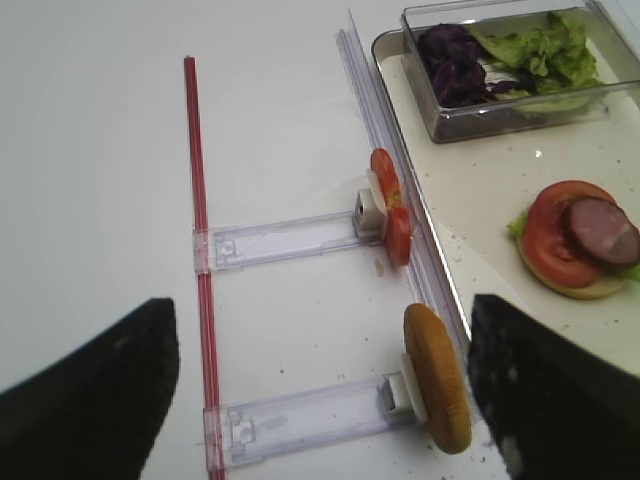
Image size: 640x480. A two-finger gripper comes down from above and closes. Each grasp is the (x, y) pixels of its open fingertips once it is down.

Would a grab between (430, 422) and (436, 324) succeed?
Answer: No

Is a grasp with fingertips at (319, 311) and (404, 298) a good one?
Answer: No

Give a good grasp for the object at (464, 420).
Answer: [[406, 420], [478, 381]]

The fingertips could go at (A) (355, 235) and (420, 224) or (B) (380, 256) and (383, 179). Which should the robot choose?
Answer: A

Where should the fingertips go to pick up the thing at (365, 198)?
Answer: [[350, 223], [413, 204]]

